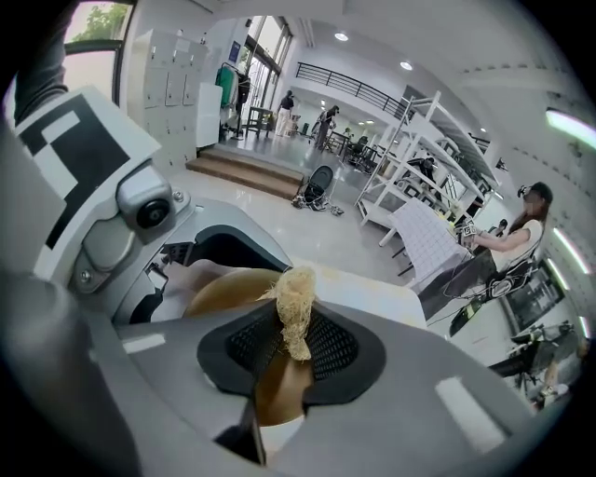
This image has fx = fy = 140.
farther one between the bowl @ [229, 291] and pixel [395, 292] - pixel [395, 292]
